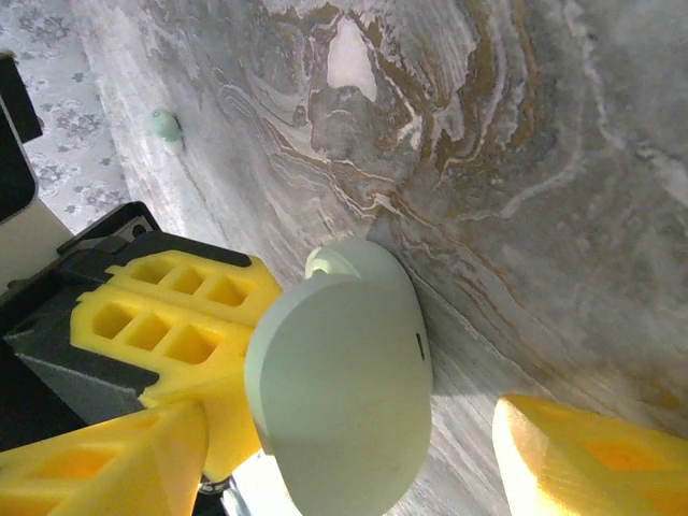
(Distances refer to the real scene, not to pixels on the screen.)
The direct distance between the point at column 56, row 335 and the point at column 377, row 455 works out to 8.1cm.
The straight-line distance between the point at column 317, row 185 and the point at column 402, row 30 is 6.2cm.
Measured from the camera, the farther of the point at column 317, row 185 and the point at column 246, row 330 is the point at column 317, row 185.
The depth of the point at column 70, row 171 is 58.7cm.
